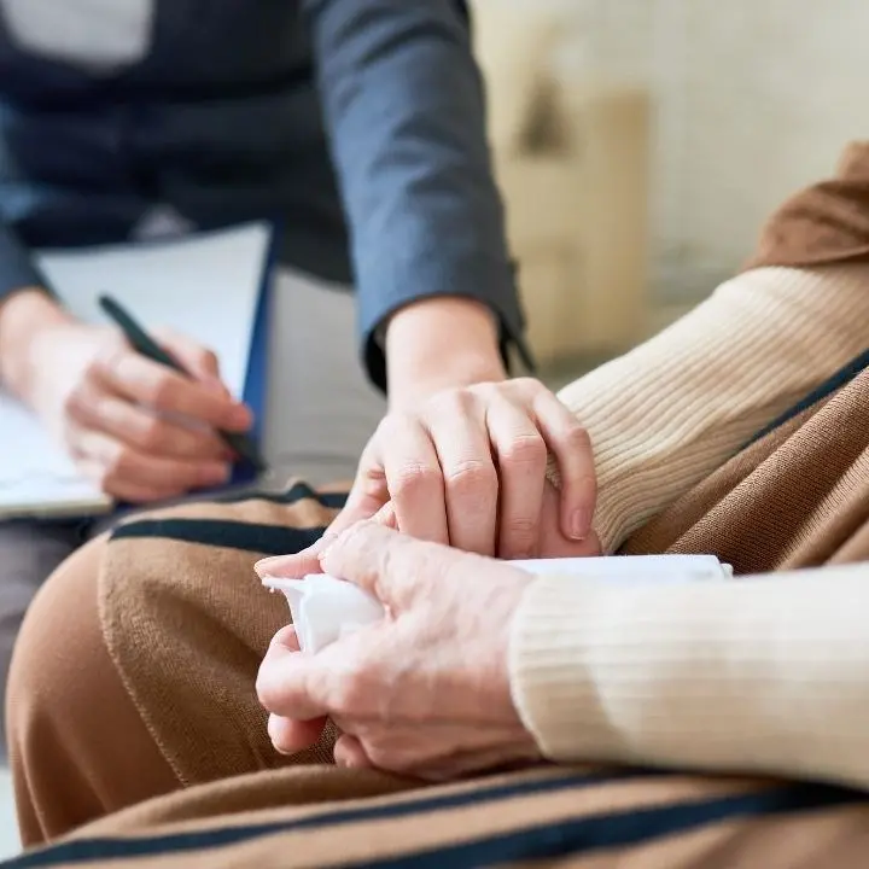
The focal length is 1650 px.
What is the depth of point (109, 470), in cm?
79.9
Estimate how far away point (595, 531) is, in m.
0.643
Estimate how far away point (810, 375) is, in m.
0.692
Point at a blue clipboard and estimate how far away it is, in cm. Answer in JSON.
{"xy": [258, 359], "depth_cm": 88.5}
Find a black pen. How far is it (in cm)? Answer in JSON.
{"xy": [168, 361], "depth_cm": 84.2}
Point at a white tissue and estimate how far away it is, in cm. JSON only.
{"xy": [360, 610], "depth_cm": 58.3}
